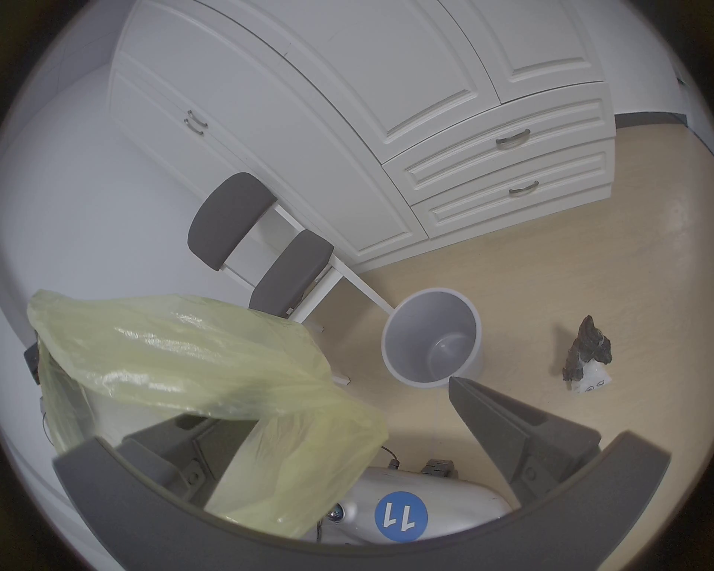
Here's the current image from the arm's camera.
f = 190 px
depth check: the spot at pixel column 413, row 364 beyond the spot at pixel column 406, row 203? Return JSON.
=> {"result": false}
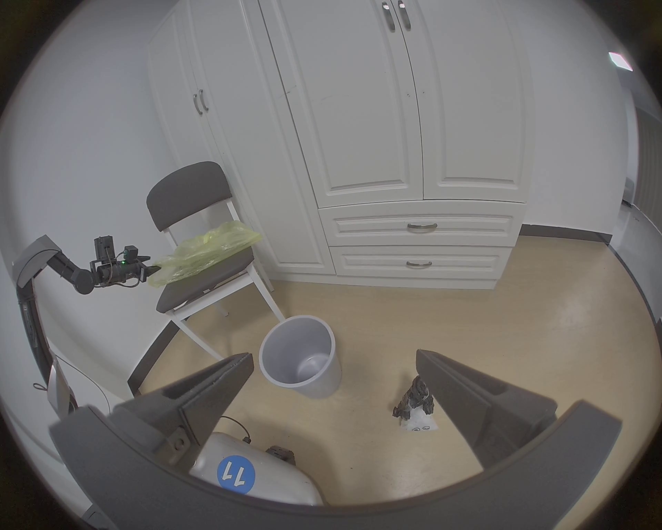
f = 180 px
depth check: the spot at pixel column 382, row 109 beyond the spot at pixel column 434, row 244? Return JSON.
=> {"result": false}
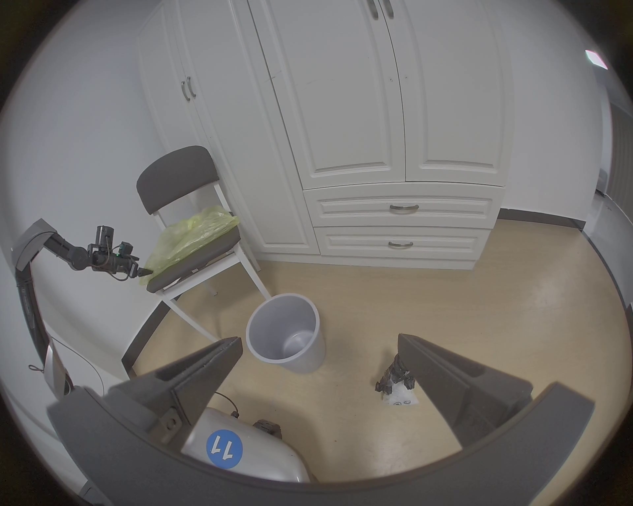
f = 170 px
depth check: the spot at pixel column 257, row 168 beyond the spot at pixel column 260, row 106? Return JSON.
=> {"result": true}
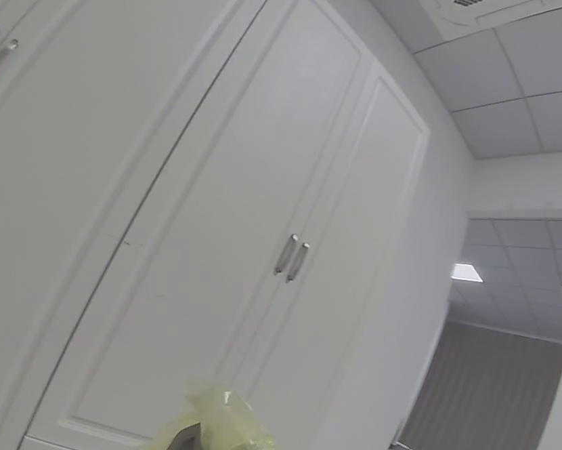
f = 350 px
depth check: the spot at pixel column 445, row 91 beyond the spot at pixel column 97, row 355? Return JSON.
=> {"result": true}
